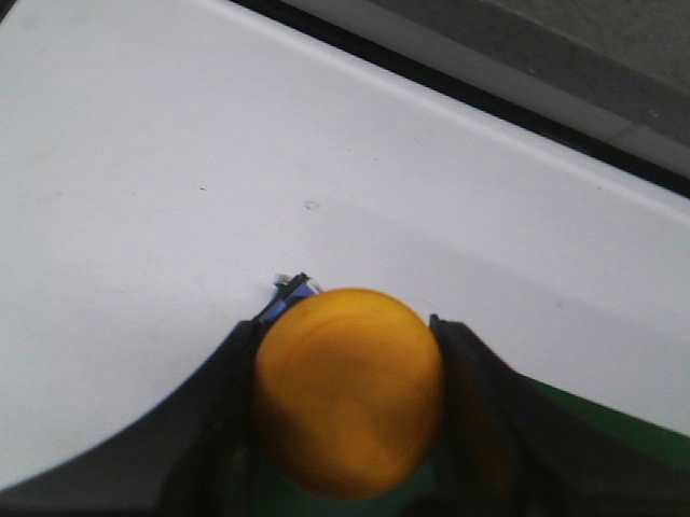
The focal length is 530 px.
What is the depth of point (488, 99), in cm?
37.3
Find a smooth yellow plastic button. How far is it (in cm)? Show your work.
Pixel: (348, 379)
Edges: (253, 393), (442, 393)
Size in pixels = 442 - 253 = 189 px
Real size ≈ 3.7 cm
Distance = focal length * real size / size in pixels = 530 * 3.7 / 189 = 10.4 cm
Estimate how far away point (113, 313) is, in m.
0.30
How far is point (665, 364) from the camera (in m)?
0.36
